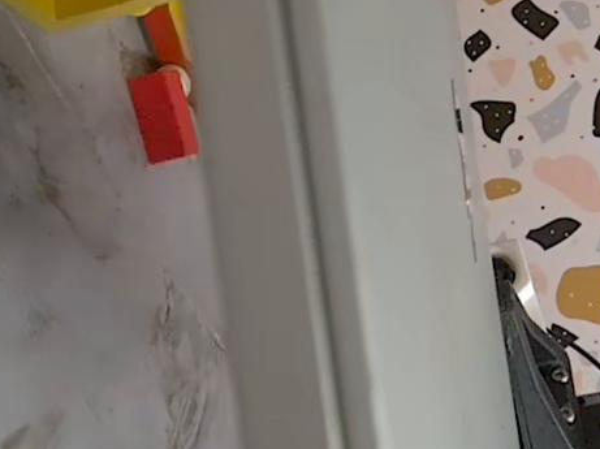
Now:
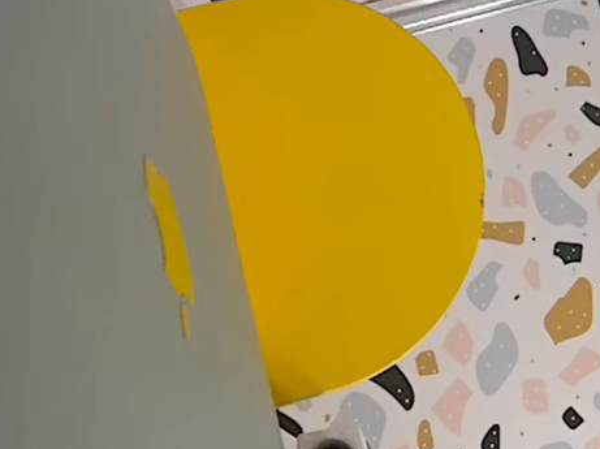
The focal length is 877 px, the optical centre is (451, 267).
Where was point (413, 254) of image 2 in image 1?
out of view
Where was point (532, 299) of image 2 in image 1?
out of view
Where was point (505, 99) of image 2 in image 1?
out of view
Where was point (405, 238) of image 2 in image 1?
out of view
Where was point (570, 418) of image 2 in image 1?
out of view
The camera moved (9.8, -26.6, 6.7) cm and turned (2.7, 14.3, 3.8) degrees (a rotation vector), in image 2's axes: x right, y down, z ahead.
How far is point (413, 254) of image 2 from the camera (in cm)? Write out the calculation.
Match in image 1: out of view, so can't triangulate
Estimated depth ≈ 42.9 cm
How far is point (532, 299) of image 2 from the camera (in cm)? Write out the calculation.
Match in image 1: out of view, so can't triangulate
Estimated depth ≈ 79.6 cm
